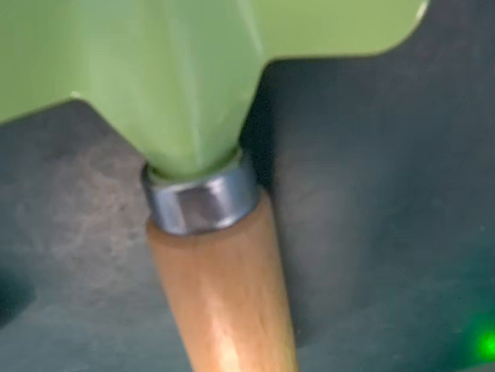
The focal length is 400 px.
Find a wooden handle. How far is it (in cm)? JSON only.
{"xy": [220, 270], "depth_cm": 7.1}
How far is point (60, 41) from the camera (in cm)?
5.6
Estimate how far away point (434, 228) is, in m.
0.099
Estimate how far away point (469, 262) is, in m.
0.109
